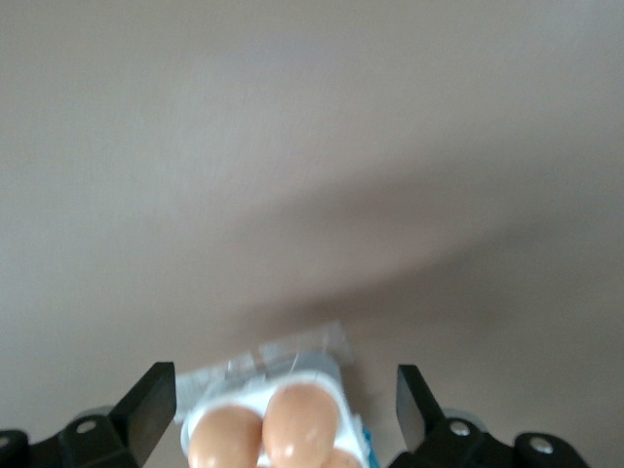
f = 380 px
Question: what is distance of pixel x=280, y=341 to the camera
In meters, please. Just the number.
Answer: 0.241

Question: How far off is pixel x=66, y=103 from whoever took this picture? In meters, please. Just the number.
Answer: 0.222

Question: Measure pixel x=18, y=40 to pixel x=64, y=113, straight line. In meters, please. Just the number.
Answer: 0.046

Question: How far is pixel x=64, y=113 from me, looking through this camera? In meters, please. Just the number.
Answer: 0.223

